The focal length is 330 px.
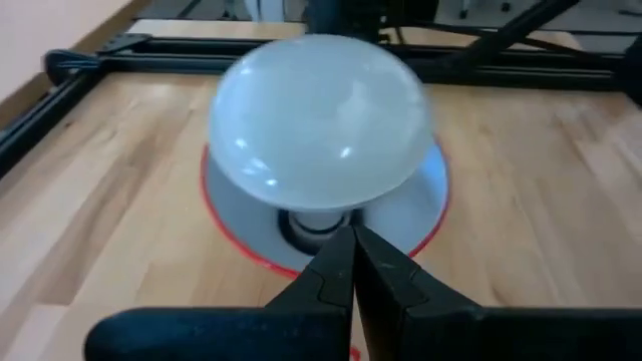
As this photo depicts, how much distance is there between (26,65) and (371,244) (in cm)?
62.8

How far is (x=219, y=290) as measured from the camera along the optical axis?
25.5cm

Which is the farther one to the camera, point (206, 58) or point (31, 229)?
point (206, 58)

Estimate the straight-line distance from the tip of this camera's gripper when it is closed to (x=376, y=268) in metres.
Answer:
0.035

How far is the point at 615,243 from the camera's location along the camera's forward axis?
11.08 inches

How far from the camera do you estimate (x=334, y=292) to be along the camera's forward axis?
62 millimetres

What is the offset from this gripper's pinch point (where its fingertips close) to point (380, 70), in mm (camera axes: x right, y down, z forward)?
(11, -61, 11)

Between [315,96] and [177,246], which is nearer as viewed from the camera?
[315,96]

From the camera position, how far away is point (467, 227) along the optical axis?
0.963 feet

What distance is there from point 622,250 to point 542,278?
0.085 meters

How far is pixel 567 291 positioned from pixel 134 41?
0.613 metres

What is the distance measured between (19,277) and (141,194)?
0.364 ft

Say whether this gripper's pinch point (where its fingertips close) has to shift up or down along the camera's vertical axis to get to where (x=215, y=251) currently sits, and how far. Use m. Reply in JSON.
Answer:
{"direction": "down", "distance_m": 0.039}

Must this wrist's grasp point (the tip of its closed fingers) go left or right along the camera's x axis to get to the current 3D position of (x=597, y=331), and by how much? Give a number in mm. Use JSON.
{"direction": "right", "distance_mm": 19}

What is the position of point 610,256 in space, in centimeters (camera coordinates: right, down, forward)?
(24.4, 6.2, 27.3)

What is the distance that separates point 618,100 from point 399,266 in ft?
1.714

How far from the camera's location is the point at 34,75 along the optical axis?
1.503ft

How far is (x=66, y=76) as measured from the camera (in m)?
0.446

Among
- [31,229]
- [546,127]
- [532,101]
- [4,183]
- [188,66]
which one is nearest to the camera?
[31,229]

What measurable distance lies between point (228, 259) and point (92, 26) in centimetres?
55.8

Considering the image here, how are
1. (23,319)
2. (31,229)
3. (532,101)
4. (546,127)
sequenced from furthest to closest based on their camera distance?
(532,101)
(546,127)
(31,229)
(23,319)

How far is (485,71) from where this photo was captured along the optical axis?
43.7 cm

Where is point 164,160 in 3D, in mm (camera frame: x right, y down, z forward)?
(-173, -25, 351)

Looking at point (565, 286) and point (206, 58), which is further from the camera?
point (206, 58)

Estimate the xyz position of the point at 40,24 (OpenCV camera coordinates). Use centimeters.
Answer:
(-50.4, -28.3, 57.3)

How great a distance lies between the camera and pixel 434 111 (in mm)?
407

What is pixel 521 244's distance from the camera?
281 millimetres
